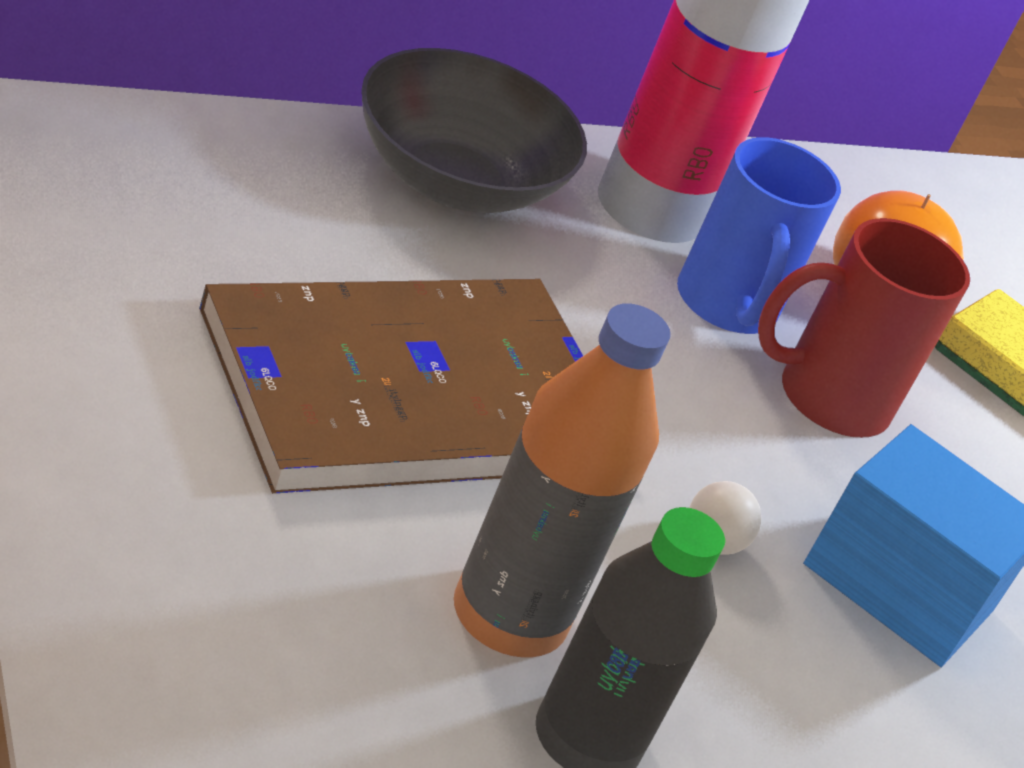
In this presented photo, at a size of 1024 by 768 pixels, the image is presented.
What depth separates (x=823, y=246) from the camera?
4.545ft

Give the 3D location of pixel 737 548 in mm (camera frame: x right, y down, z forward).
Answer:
(121, 88, 1106)

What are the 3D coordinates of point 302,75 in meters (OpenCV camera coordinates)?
(-0.157, -0.231, 1.537)

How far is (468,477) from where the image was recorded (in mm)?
1108

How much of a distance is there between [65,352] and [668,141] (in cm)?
41.1

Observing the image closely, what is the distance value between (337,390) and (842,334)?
12.02 inches

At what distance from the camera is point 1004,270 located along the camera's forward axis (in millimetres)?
1432

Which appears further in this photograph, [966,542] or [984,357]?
[984,357]

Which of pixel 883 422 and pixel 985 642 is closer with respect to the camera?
pixel 985 642

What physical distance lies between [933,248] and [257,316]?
1.327 feet

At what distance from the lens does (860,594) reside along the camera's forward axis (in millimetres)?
1122

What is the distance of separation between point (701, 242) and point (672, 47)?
121mm

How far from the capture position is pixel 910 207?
1.306m

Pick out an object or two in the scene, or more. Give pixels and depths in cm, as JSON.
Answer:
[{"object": "ball", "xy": [731, 513], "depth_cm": 109.7}, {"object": "mug", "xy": [757, 231], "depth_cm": 123.4}]

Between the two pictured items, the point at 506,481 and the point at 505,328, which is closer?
the point at 506,481

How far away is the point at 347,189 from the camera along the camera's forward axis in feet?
4.169

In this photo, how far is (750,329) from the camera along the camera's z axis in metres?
1.282

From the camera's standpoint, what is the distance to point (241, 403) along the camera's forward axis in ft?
3.597
